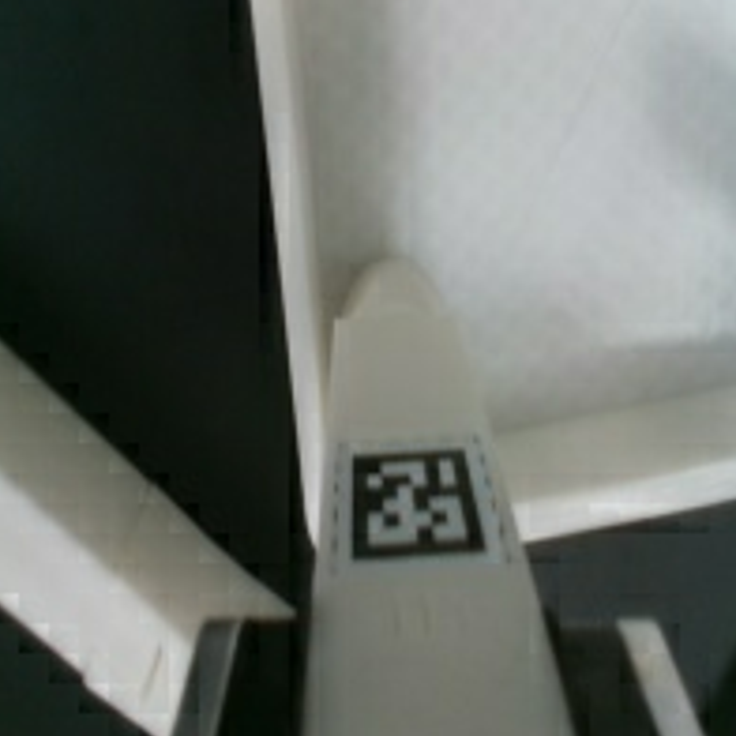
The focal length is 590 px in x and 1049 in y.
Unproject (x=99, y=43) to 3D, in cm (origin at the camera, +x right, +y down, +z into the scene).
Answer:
(-7.2, -4.9, 16.1)

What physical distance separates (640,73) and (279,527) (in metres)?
0.13

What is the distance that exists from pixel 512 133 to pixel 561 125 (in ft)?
0.05

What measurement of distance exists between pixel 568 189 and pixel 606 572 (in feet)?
0.24

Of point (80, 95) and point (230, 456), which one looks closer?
point (80, 95)

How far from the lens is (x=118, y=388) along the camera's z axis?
7.13 inches

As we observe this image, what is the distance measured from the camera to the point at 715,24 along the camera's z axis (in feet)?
0.53

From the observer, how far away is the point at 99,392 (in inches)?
7.14

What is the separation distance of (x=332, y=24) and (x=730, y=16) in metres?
0.11

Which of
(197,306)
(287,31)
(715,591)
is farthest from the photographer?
(715,591)

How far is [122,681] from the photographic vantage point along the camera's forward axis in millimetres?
166

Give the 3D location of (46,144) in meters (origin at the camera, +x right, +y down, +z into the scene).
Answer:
(-0.089, -0.035, 0.167)

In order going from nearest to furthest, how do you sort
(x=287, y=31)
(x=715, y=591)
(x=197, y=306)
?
1. (x=287, y=31)
2. (x=197, y=306)
3. (x=715, y=591)

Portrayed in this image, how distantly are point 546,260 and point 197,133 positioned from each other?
103 mm

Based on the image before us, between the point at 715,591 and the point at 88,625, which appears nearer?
the point at 88,625

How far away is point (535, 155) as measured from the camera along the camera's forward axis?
6.62 inches

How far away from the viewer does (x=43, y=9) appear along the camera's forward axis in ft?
0.52

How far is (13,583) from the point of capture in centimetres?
15.8

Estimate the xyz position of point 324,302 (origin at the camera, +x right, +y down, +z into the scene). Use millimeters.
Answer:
(-12, -10, 161)

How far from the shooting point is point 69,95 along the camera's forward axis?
6.46 inches

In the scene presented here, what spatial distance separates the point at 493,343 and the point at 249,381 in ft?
0.24

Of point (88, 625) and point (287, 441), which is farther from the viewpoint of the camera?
point (287, 441)

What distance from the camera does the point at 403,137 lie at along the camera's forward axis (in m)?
0.17
